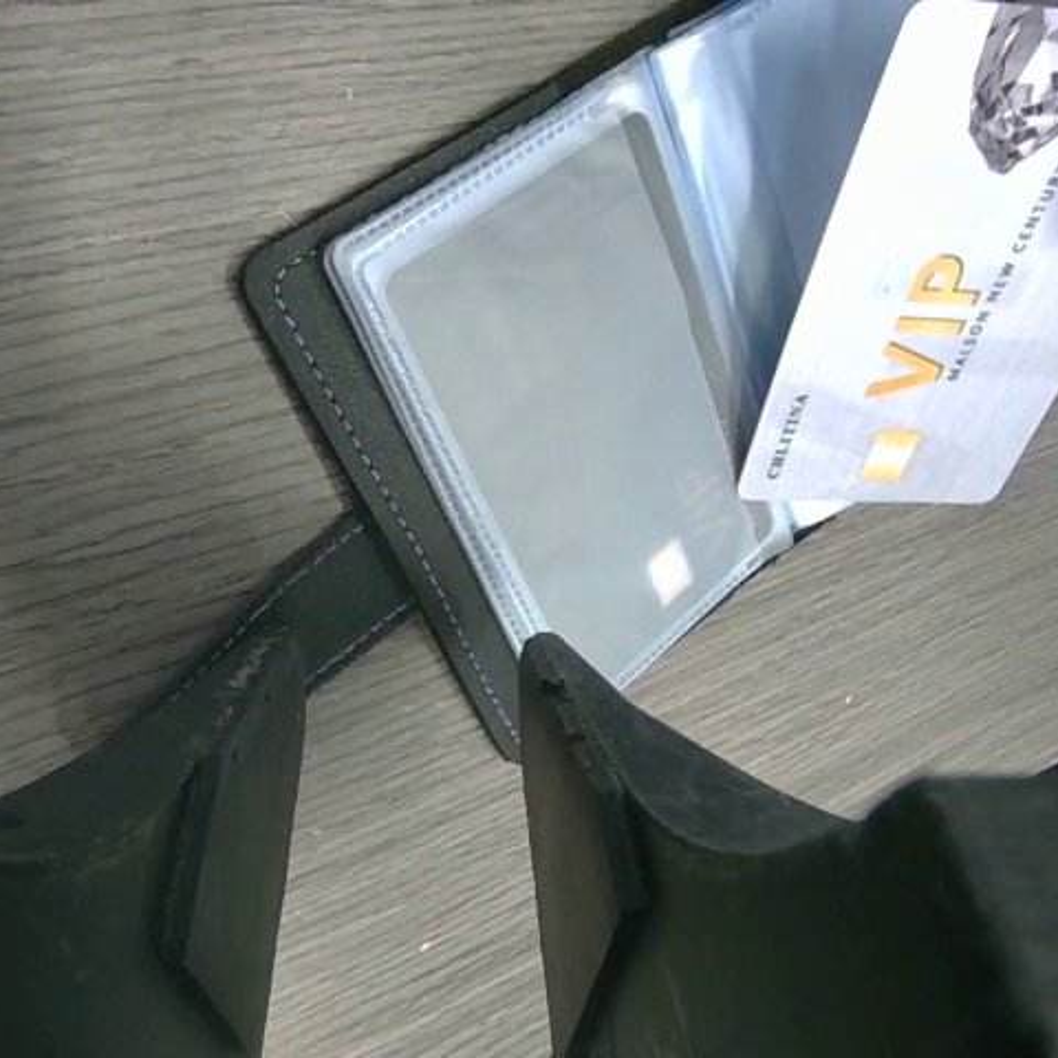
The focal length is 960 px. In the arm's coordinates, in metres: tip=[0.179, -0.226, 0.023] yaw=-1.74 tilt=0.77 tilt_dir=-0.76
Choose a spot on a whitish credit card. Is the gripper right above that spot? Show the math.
Whitish credit card: pixel (957, 298)
Where the gripper would land: (379, 629)
Offset right in the image ≈ 0.089 m
Offset up in the image ≈ 0.054 m
Image right, in the arm's axes = (cos(yaw), sin(yaw)) = (cos(-1.74), sin(-1.74)) = (-0.168, -0.986)
Image up, in the arm's axes = (-sin(yaw), cos(yaw)) = (0.986, -0.168)
Move = offset right × image right + offset up × image up = 0.089 × (-0.168, -0.986) + 0.054 × (0.986, -0.168) = (0.038, -0.097) m
New position = tip + move = (0.179, -0.226) + (0.038, -0.097) = (0.217, -0.323) m
Distance to move = √(0.038² + (-0.097)²) = 0.104 m
Lined up (within 0.02 m)? 0.104 ≥ 0.02, so no
